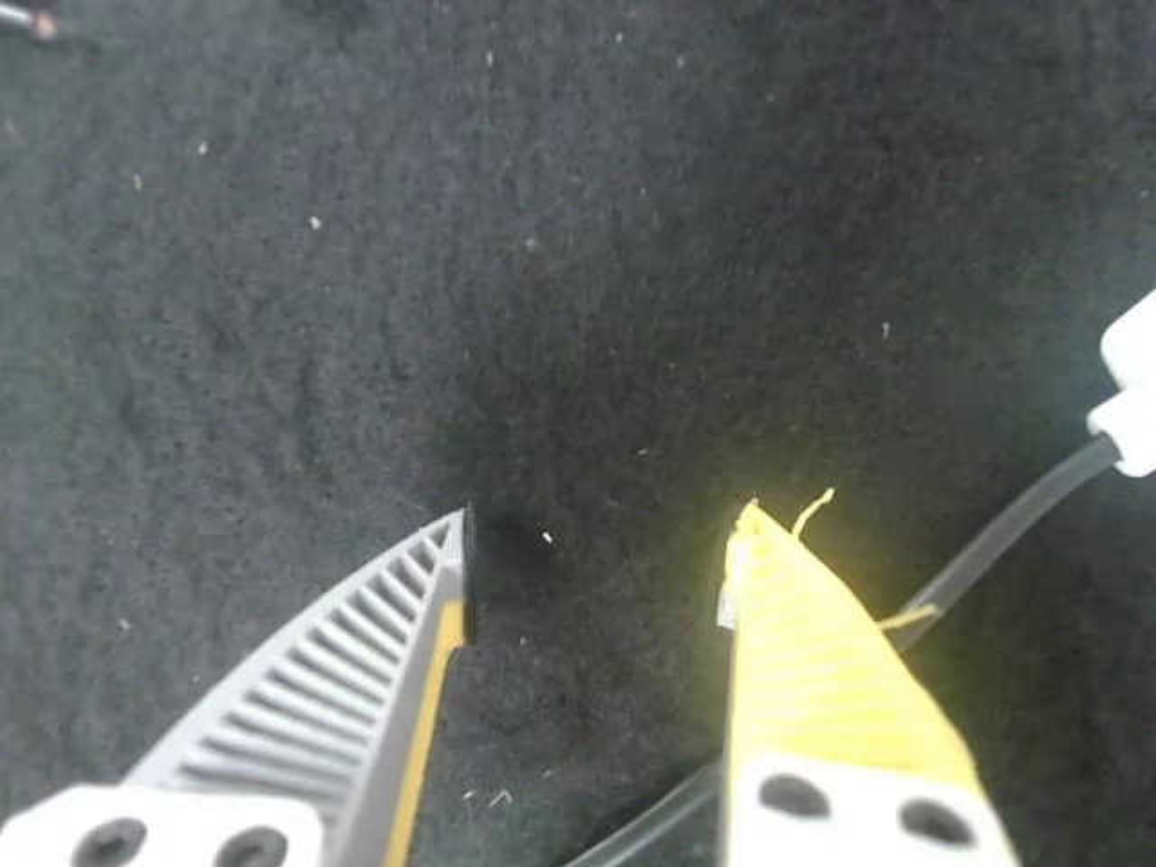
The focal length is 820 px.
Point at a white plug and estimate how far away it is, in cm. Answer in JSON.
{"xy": [1126, 419], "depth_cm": 11.9}
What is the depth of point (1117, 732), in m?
0.13
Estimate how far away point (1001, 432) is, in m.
0.12
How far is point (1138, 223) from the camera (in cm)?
12.0
